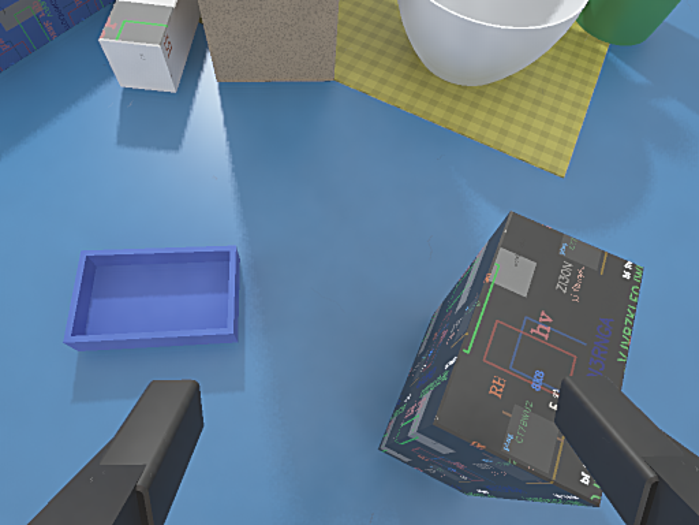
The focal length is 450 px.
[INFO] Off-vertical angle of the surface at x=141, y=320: 90°
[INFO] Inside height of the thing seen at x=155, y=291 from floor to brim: 13 millimetres
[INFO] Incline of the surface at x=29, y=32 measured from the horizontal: 90°
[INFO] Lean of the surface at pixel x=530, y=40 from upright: 6°
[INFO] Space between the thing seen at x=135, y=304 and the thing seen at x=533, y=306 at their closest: 88 millimetres
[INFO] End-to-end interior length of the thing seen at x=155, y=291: 73 millimetres
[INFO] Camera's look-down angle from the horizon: 64°
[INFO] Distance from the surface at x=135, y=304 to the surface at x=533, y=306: 197 millimetres
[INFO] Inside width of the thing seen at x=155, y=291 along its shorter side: 43 millimetres
